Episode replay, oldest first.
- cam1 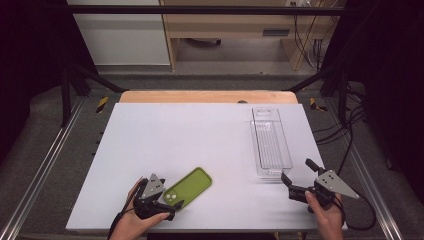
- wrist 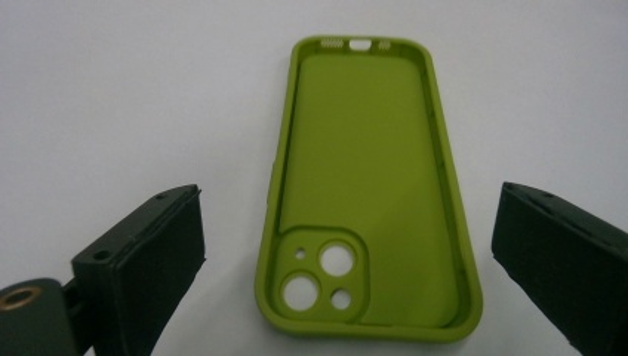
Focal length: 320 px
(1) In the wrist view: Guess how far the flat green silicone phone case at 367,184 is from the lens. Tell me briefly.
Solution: Roughly 14.4 centimetres from the viewpoint.
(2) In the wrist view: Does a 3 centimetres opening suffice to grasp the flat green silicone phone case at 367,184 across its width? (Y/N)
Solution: N.
